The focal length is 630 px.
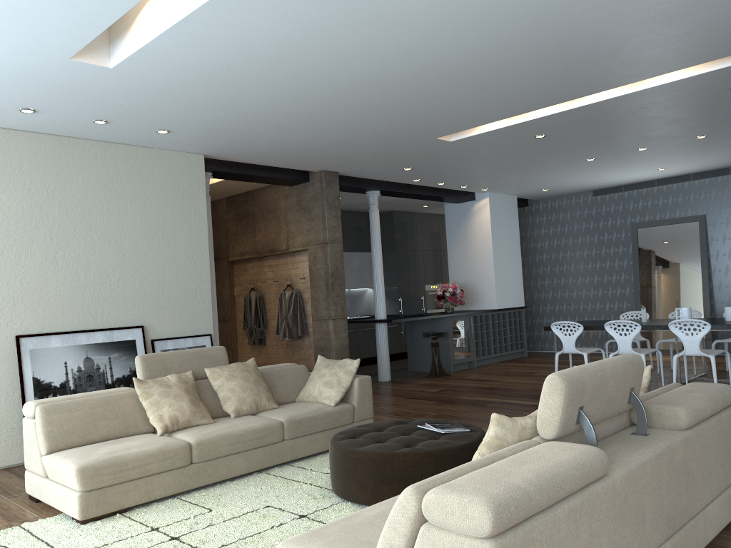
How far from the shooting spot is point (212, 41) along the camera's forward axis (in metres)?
4.09

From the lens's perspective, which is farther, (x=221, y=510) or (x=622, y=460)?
(x=221, y=510)

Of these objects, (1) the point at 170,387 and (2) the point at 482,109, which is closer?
(1) the point at 170,387

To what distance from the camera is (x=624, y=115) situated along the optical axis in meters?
6.57

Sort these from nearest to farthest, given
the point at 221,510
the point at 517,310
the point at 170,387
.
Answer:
the point at 221,510 → the point at 170,387 → the point at 517,310

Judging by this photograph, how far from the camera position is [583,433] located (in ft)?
8.81

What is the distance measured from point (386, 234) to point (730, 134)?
21.5 ft

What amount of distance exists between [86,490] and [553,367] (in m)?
7.65

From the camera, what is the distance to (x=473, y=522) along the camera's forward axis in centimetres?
177

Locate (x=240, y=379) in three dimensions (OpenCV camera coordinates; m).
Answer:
(-1.02, 0.87, 5.18)

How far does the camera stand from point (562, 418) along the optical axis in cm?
243

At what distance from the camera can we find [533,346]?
12586 mm

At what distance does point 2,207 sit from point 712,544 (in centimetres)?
583

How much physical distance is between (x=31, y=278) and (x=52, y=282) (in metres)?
0.19

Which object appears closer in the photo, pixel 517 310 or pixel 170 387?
pixel 170 387

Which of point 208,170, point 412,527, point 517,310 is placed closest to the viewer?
point 412,527

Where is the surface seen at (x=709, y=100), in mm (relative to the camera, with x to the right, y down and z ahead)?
(3371, -1698, 6209)

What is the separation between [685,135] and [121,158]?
6469 millimetres

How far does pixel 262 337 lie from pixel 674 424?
7233mm

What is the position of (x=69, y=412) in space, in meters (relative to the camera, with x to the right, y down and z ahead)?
(-2.04, 0.96, 4.36)

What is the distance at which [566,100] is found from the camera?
19.3 feet

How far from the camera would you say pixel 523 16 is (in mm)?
4004

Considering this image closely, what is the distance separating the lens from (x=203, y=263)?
23.0 feet
